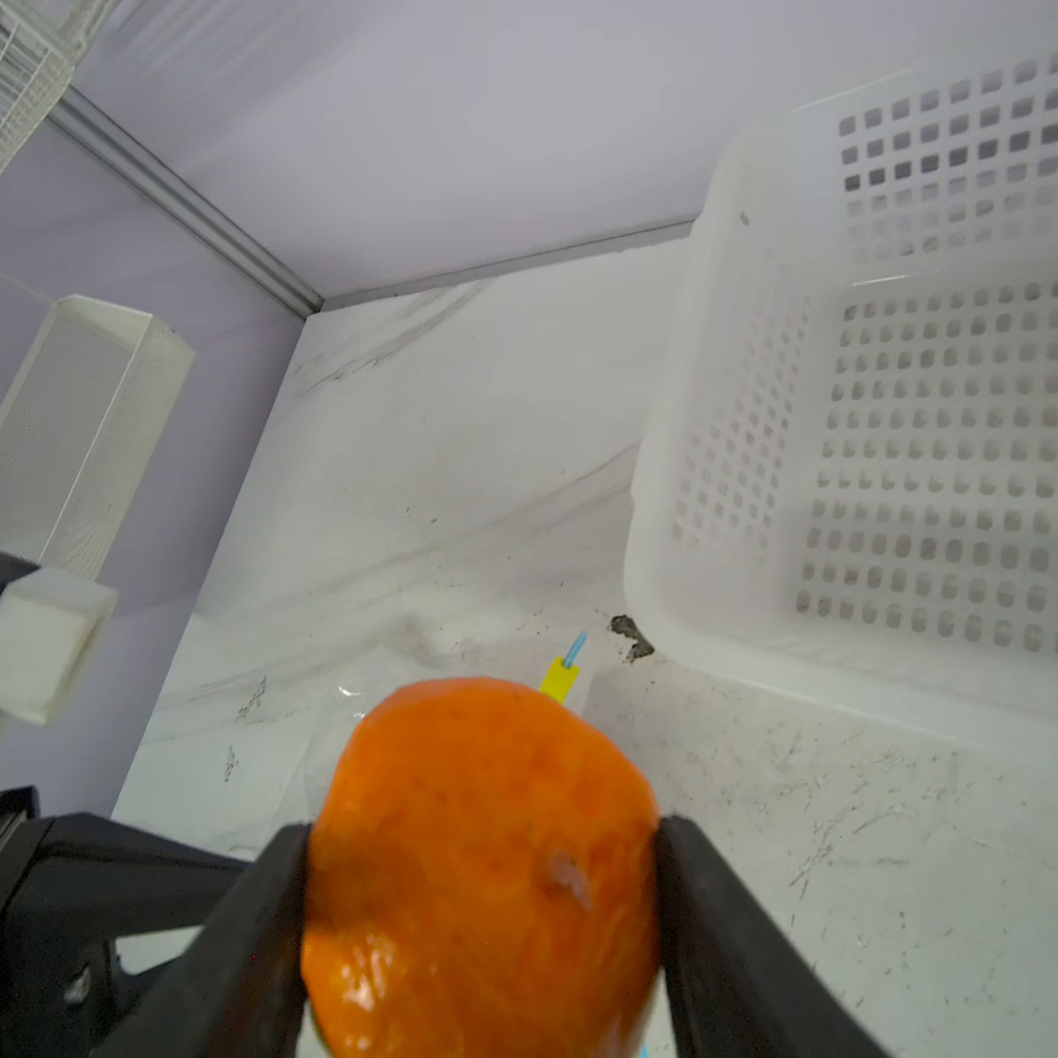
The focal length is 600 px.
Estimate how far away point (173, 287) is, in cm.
67.2
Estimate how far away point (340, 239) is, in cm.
64.8
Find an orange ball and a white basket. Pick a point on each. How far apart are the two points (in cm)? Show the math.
Orange ball: at (483, 857), depth ≈ 7.7 cm
White basket: at (942, 523), depth ≈ 27.7 cm
Difference across the image ≈ 21.8 cm
Depth difference = 27.7 − 7.7 = 20.0 cm
Total distance = √(difference across the image² + depth difference²) = √(21.8² + 20.0²) = 29.6 cm
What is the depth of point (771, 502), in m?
0.308
